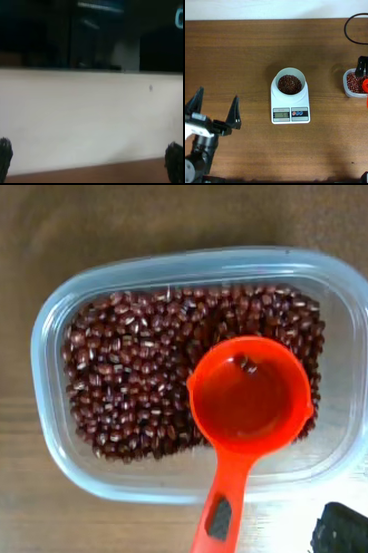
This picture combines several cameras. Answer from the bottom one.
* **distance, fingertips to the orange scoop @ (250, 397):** 4.6 inches
